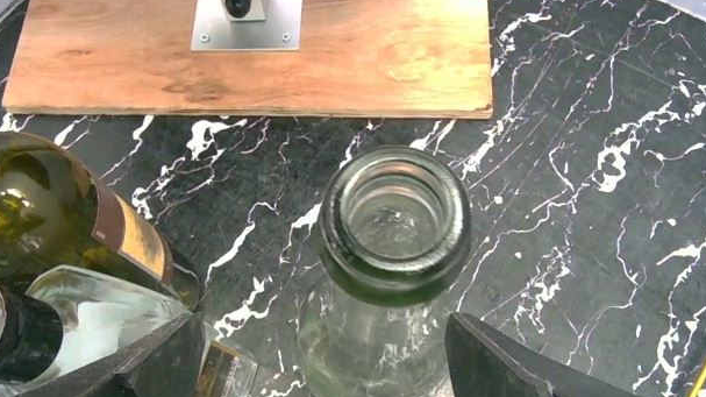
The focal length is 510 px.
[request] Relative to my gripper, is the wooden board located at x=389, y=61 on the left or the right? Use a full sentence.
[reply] With respect to the fingers, the wooden board located at x=389, y=61 is located on the right.
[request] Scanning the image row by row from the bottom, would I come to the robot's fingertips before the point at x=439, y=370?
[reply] No.
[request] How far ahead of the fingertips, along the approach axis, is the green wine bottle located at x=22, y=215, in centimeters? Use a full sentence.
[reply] The along-axis distance from the fingertips to the green wine bottle located at x=22, y=215 works out to 6.9cm.
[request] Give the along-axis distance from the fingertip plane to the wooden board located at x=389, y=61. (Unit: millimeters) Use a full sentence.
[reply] Along the gripper's pointing direction, the wooden board located at x=389, y=61 lies ahead of the fingertips by 337mm.
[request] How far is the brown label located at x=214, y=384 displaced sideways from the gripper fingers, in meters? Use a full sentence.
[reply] The off-center distance of the brown label located at x=214, y=384 from the gripper centerline is 0.062m to the left.
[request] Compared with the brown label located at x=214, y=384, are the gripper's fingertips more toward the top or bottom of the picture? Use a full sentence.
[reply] The gripper's fingertips are nearer the top of the picture than the brown label located at x=214, y=384.
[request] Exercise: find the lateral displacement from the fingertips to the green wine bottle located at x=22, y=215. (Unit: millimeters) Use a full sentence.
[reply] Centering the tool tip on the green wine bottle located at x=22, y=215 calls for a sideways translation of 126mm to the left.
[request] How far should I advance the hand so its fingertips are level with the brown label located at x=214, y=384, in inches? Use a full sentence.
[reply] The axial distance from the jaws to the brown label located at x=214, y=384 is 1.9in.
